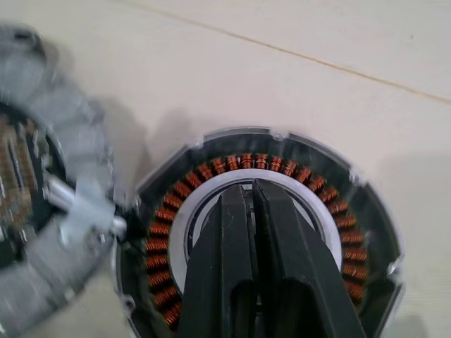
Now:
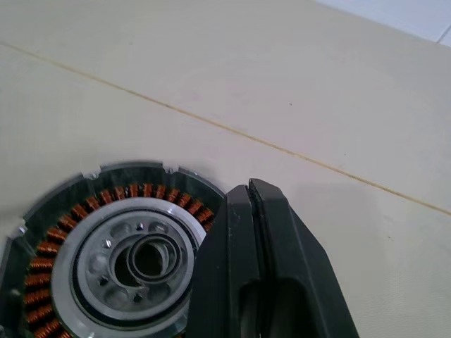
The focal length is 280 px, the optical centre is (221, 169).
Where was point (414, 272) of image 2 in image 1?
out of view
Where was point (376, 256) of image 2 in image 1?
out of view
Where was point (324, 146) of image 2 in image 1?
[443, 78]
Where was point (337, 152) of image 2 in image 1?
out of view
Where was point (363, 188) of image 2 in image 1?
out of view
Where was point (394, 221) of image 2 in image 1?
out of view
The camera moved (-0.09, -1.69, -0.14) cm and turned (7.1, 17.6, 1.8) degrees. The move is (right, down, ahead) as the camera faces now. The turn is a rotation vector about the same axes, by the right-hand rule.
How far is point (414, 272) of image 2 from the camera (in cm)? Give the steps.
Same point in image 1: out of view, so can't triangulate
Depth by eye ≈ 14.4 cm
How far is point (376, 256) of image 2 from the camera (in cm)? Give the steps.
Same point in image 1: out of view, so can't triangulate
Depth by eye ≈ 14.7 cm
